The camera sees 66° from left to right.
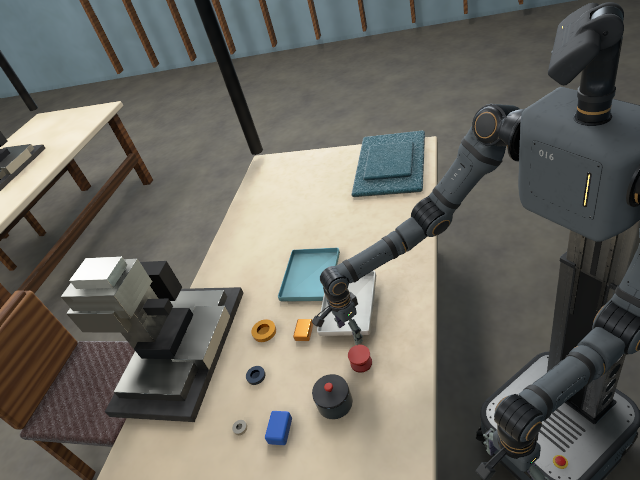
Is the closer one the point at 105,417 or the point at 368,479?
the point at 368,479

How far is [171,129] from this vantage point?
16.735 feet

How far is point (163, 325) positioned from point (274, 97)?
384.8 cm

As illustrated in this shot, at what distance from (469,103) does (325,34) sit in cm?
253.5

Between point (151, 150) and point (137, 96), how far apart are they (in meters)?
1.657

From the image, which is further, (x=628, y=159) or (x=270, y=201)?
(x=270, y=201)

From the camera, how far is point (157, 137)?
5031mm

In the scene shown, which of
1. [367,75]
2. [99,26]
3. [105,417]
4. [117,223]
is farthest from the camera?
[99,26]

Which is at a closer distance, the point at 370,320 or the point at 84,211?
the point at 370,320

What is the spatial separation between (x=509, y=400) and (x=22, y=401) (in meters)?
1.958

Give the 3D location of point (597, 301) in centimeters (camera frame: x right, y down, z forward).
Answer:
(80.3, 17.8, 141.3)

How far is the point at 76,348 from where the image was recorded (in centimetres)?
229.4

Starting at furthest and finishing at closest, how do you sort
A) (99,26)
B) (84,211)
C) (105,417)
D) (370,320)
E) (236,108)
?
(99,26)
(84,211)
(236,108)
(105,417)
(370,320)

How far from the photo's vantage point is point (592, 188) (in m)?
0.983

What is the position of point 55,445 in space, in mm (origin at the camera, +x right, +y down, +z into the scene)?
(-1144, 889, 2112)

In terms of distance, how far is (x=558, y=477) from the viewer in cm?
163.9

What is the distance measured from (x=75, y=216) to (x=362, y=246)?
3200mm

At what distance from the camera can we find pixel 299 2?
5698 mm

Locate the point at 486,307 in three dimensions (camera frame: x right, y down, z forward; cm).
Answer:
(86.0, 34.9, 252.2)

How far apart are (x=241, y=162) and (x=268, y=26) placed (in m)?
2.305

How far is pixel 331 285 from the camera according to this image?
131.1 centimetres

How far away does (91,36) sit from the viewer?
645.1cm

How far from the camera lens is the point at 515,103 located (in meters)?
3.934
